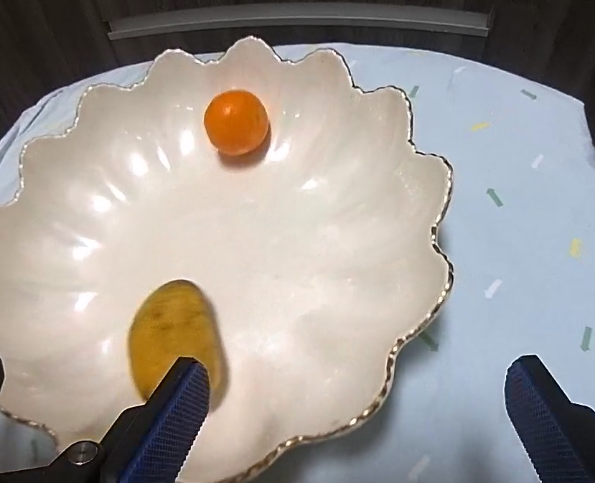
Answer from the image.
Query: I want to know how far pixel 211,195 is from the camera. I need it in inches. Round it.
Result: ~12 in
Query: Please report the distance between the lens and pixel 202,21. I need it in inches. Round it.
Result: ~23 in
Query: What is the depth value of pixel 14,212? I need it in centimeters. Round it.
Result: ~26 cm
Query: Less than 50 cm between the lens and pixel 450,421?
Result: Yes
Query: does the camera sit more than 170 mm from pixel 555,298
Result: Yes
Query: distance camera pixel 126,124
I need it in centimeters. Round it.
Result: ~30 cm
